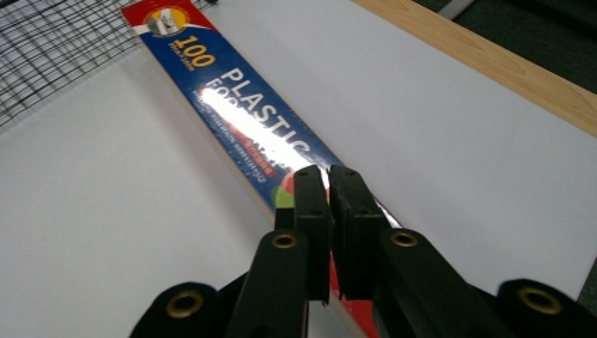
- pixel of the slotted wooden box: can't see any slotted wooden box
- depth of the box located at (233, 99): 20.5 cm
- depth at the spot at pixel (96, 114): 26.2 cm
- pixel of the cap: not in this picture
